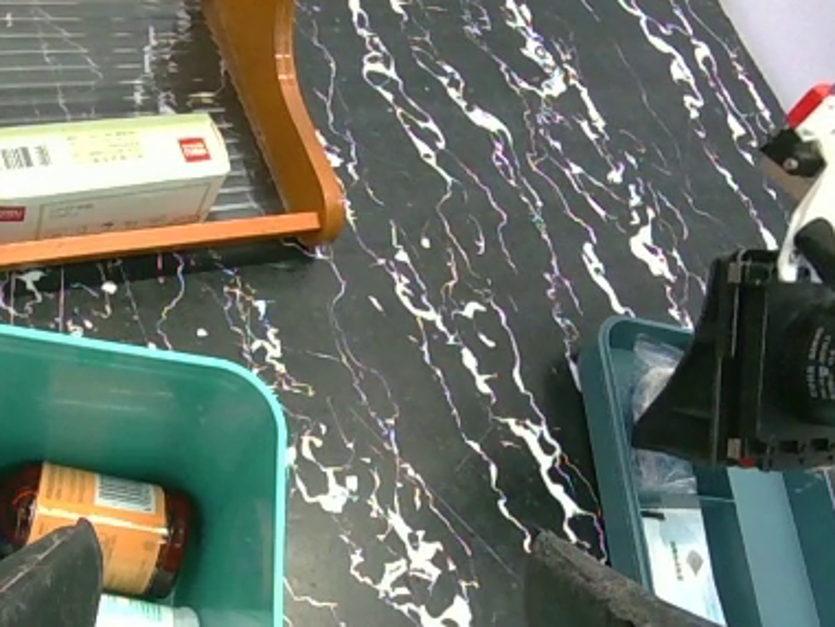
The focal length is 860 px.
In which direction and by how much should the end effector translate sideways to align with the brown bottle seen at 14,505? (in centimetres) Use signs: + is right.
-10.9

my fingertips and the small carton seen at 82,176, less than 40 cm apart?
yes

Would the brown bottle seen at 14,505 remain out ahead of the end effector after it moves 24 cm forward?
no

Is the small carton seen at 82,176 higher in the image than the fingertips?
yes

